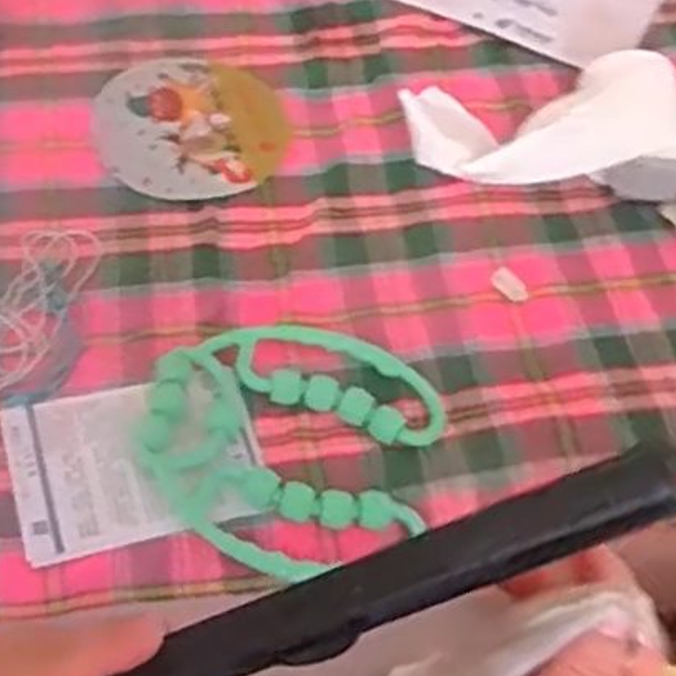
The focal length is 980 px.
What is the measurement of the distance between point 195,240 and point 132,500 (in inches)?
11.70

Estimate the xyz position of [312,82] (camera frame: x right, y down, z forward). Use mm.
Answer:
(-31, -292, 1128)

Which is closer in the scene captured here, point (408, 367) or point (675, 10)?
point (408, 367)

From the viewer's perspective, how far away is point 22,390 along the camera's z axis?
86.3 centimetres

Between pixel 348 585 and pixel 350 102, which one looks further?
pixel 350 102

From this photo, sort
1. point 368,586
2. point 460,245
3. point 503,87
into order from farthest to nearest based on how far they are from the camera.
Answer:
point 503,87, point 460,245, point 368,586

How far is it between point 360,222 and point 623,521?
73.1 cm

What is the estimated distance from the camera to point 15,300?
0.915 meters

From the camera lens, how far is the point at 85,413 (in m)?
0.851

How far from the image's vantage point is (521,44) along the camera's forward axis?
1.195 metres

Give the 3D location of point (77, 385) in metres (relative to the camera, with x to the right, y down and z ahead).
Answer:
(-0.236, 0.043, 0.865)

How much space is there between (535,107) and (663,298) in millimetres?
272

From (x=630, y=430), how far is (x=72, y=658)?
0.674 meters

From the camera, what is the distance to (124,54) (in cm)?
110.1

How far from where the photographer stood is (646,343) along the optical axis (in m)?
0.979

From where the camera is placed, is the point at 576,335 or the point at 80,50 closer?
the point at 576,335

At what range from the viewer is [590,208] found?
106.3 centimetres

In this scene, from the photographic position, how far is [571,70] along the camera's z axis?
1.166 m

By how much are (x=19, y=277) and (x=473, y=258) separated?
45.8cm

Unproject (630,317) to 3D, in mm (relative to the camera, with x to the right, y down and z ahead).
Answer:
(284, -20, 995)

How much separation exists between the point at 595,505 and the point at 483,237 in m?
0.741

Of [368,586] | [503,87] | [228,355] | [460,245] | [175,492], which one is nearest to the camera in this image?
[368,586]

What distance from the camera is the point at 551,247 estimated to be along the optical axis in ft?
3.431
